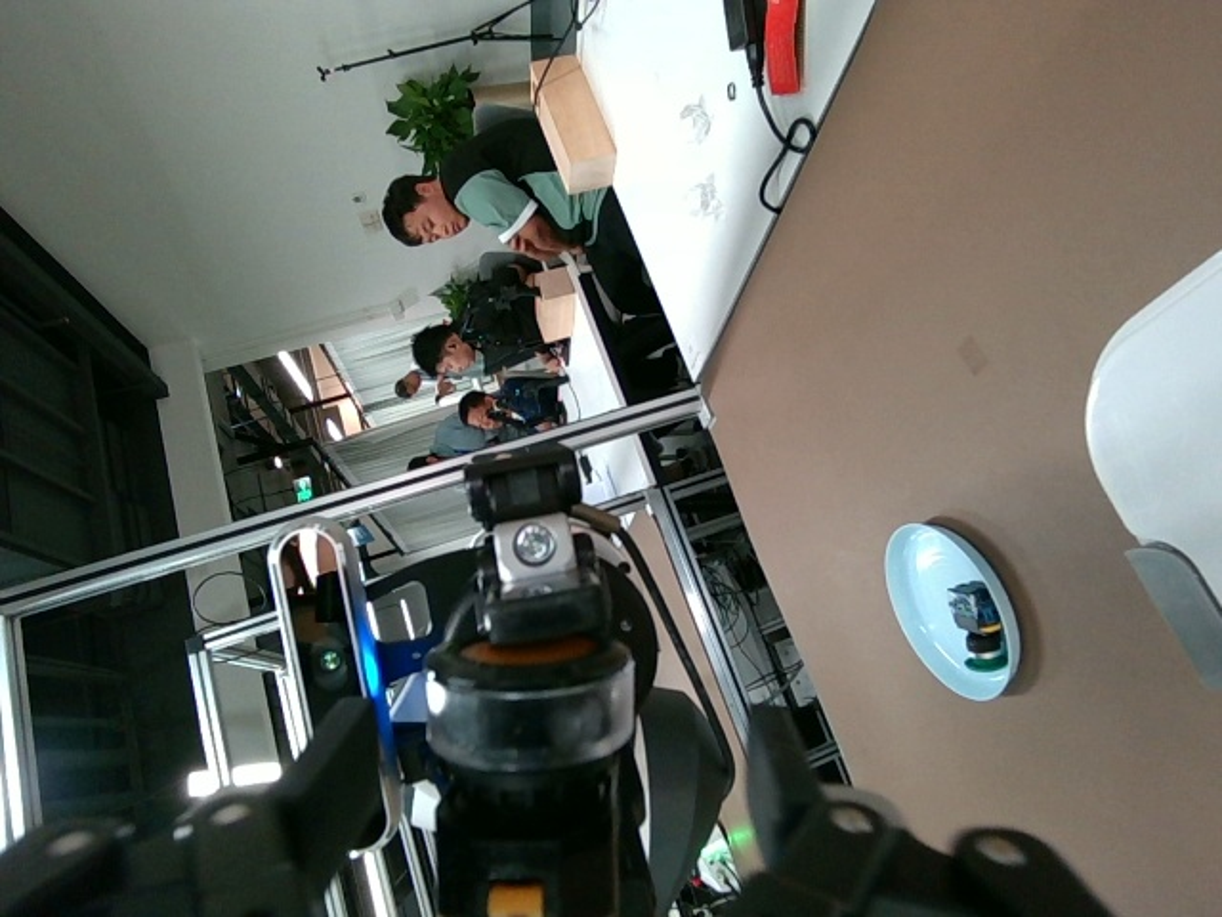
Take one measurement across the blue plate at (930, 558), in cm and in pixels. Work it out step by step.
Physical size ~ 18.7 cm
Edge pixels: (910, 524), (996, 696)
Size in the image = sqrt((996 - 910)**2 + (696 - 524)**2) = 192 px
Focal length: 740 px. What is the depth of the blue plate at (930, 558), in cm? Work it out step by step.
Distance from the camera = focal length * physical size / size in the image = 740 * 18.7 / 192 = 72.1 cm
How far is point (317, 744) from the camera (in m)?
0.13
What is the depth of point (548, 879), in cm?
12.8
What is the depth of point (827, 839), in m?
0.10
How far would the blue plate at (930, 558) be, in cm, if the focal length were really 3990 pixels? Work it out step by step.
Distance from the camera = focal length * physical size / size in the image = 3990 * 18.7 / 192 = 388.6 cm
